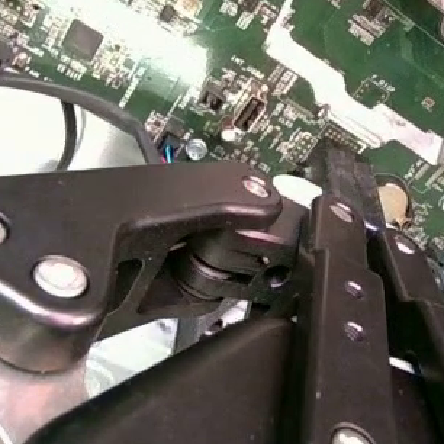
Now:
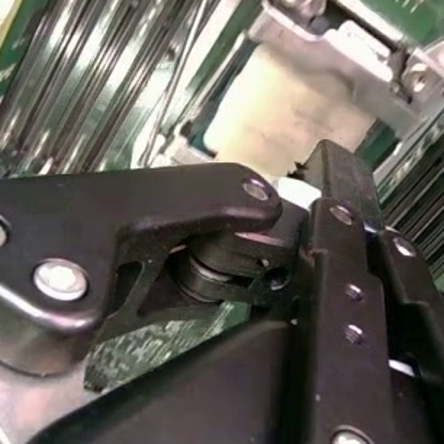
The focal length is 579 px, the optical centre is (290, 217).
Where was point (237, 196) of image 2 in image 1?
on the gripper
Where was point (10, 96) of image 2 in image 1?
out of view
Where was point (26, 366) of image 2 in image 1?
on the gripper
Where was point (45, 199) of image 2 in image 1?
on the gripper
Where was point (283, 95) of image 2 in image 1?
out of view
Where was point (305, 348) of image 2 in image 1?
on the gripper
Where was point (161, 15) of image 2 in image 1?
out of view
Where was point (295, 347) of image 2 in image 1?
on the gripper
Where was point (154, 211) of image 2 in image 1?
on the gripper
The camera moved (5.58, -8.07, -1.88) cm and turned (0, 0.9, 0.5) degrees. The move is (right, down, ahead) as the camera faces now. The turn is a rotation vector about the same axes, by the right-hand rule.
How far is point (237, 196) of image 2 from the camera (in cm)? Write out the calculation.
Match in image 1: it moves with the camera, so can't triangulate
Estimated depth ≈ 10.8 cm
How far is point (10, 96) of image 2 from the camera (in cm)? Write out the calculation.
Match in image 1: out of view, so can't triangulate
Estimated depth ≈ 16.9 cm
